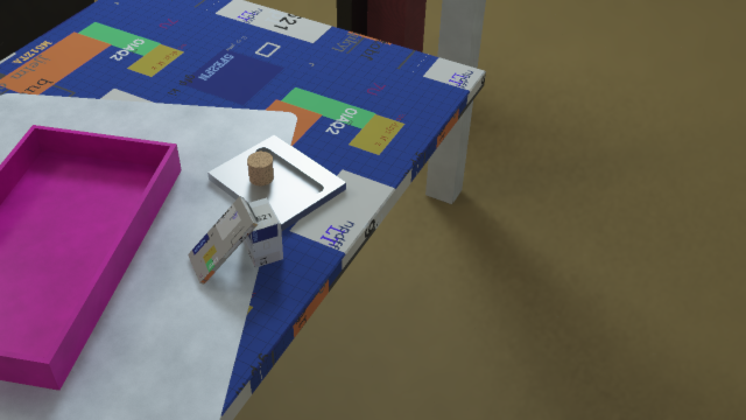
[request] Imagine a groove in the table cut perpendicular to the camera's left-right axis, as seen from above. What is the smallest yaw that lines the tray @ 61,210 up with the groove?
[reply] roughly 9 deg
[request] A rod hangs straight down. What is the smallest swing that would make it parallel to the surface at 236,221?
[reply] roughly 46 deg
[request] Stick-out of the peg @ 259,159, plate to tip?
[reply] roughly 1.2 inches
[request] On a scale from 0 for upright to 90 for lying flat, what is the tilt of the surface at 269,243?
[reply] roughly 0 deg
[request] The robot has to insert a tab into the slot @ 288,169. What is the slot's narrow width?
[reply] roughly 0.8 inches
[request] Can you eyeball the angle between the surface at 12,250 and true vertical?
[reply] roughly 90 deg
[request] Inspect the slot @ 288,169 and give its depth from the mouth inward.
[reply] roughly 0.4 inches
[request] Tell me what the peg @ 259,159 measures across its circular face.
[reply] roughly 1.3 inches
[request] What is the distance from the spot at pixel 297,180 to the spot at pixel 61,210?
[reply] roughly 11.4 inches
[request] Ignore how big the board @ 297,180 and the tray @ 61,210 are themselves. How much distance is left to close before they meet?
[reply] roughly 1.6 inches
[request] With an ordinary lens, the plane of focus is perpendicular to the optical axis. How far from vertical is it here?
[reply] roughly 43 deg
